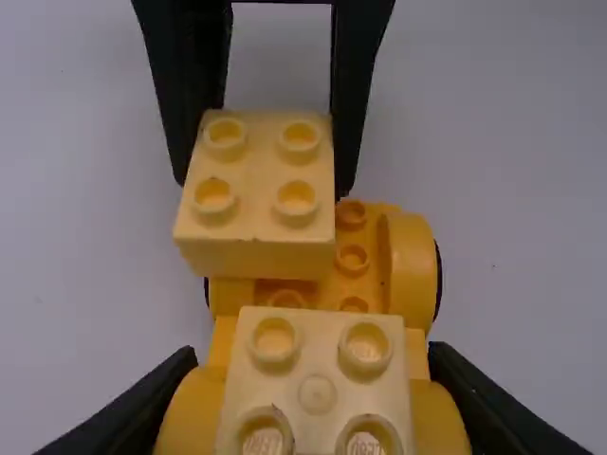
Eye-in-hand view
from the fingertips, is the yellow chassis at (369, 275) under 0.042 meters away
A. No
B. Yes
B. Yes
